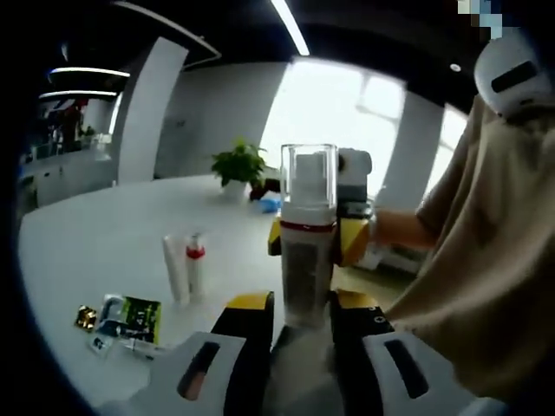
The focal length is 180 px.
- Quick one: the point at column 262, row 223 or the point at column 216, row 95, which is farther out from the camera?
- The point at column 216, row 95
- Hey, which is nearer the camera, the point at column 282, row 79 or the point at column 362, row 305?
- The point at column 362, row 305
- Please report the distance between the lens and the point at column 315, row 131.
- 2.17 m
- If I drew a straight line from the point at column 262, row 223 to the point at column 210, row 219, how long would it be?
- 0.25 m
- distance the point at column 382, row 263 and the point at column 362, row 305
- 2.53 m
